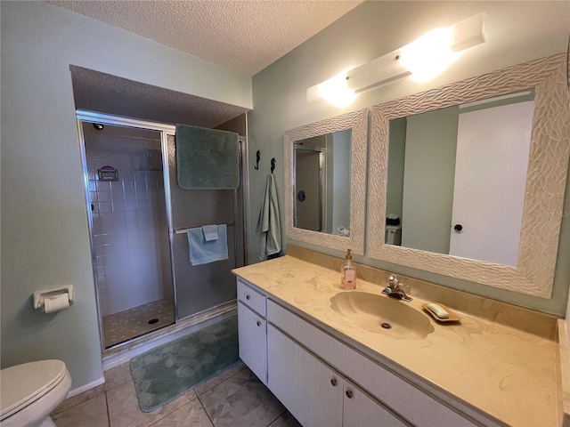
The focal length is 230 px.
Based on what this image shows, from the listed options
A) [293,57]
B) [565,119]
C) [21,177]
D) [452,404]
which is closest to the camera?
[452,404]

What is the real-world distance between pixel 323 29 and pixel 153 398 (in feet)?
8.70

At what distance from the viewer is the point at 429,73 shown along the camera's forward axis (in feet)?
3.58

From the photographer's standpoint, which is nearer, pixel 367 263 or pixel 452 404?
pixel 452 404

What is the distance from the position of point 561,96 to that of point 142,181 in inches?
123

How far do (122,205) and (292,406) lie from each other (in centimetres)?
247

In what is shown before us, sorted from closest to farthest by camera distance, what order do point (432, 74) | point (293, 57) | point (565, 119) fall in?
point (565, 119), point (432, 74), point (293, 57)

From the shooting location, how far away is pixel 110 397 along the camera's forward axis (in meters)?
1.50

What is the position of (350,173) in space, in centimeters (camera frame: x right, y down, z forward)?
(41, -25, 144)

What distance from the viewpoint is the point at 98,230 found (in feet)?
7.79

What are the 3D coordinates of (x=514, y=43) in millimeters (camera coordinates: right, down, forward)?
(877, -652, 876)

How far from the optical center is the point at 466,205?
104cm

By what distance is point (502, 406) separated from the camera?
58 centimetres

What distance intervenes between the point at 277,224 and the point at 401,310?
44.2 inches

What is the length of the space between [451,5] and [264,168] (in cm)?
154

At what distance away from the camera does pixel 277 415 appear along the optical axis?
53.1 inches

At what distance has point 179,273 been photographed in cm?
222

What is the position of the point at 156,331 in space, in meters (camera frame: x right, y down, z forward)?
(-1.15, 1.05, 2.05)

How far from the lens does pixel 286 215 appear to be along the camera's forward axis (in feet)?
6.31

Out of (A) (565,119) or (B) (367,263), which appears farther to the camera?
(B) (367,263)

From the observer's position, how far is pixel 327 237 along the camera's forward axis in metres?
1.61

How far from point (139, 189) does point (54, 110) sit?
50.4 inches

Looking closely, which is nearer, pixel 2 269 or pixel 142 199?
pixel 2 269
